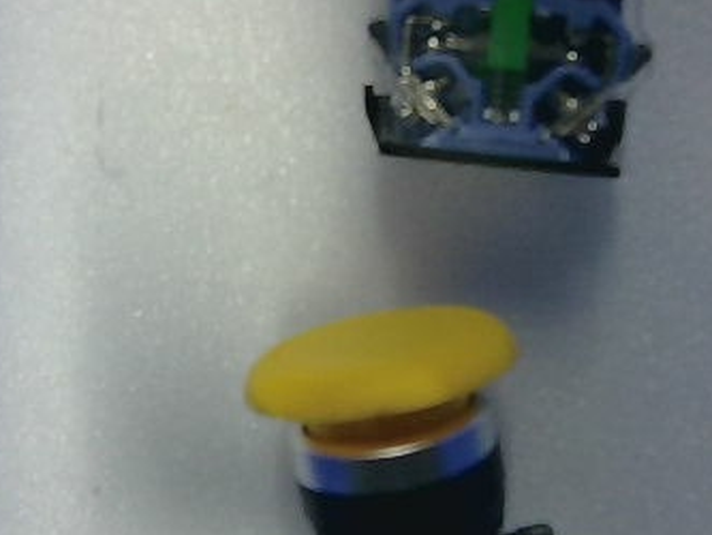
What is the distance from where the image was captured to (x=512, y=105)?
0.130 metres

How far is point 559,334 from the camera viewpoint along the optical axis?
0.532 feet

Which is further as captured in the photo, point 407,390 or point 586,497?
point 586,497

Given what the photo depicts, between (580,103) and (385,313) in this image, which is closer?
(580,103)

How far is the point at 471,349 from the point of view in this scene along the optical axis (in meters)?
0.146

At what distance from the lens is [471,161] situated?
0.130 metres

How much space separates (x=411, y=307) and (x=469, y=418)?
1.13 inches

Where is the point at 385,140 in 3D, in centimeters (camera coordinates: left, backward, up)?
(-0.4, -13.0, 1.7)

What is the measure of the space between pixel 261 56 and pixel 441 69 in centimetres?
3.9

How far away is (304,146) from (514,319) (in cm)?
4.4

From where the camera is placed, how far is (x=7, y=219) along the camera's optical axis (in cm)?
16.2

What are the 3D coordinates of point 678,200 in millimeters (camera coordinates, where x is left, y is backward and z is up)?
(-52, -159, 11)

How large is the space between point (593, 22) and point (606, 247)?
4.4 centimetres

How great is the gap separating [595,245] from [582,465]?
37 mm

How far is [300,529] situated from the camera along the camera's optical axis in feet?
0.549

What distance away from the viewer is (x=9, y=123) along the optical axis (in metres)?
0.160

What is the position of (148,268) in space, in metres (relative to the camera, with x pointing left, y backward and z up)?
(0.034, -0.163, 0.000)

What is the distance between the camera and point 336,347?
0.493 ft

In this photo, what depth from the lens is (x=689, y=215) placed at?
15.9 cm
